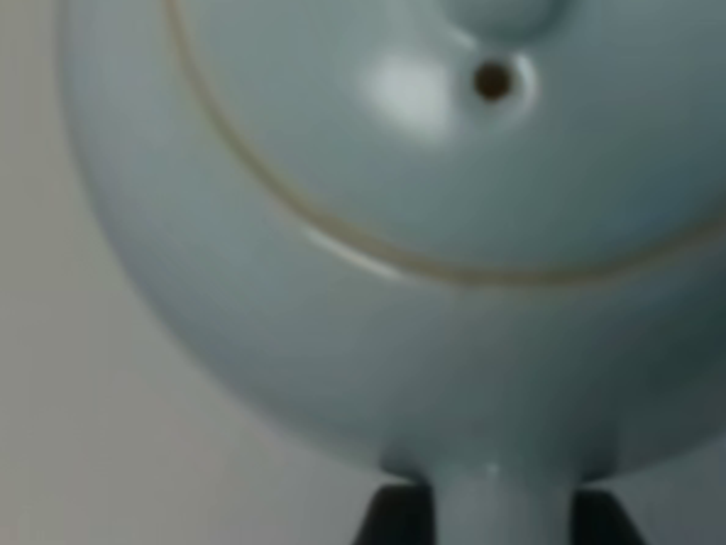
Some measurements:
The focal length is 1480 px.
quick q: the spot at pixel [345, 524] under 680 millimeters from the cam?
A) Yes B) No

A

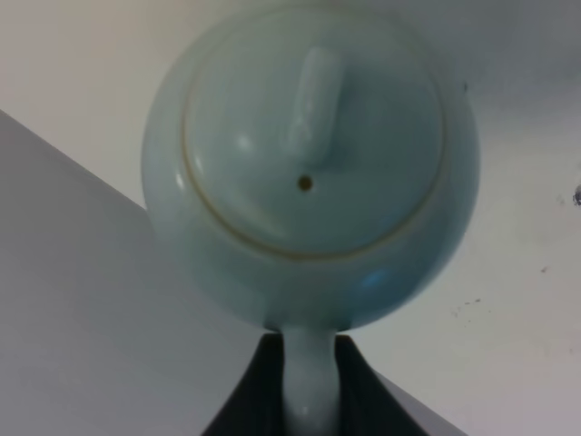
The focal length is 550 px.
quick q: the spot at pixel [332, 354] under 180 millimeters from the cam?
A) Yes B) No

A

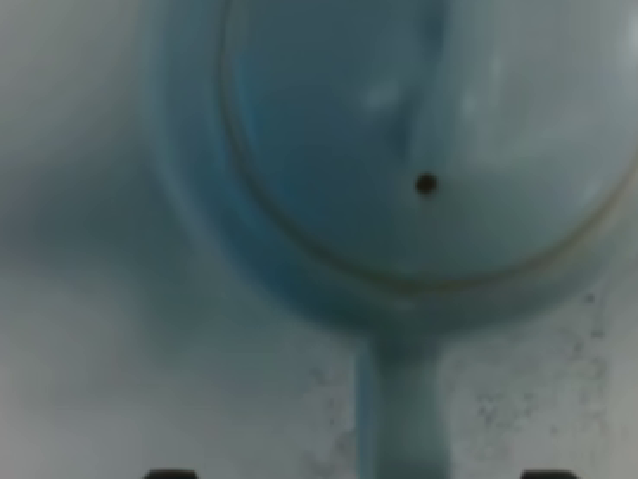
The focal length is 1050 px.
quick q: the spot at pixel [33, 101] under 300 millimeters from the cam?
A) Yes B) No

A

